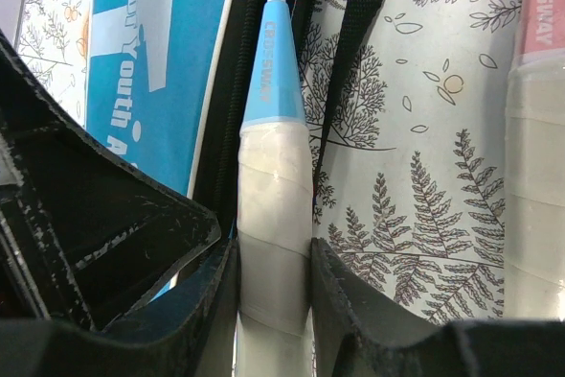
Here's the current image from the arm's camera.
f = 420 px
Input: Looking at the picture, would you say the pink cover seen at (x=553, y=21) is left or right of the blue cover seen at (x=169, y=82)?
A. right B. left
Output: A
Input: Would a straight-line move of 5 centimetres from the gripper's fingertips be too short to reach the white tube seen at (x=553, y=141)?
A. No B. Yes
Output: B
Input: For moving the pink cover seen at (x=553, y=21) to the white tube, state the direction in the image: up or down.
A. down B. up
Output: A
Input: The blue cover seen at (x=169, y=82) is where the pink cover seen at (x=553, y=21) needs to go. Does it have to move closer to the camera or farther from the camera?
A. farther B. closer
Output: A
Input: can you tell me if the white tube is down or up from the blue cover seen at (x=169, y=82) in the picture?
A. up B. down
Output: B
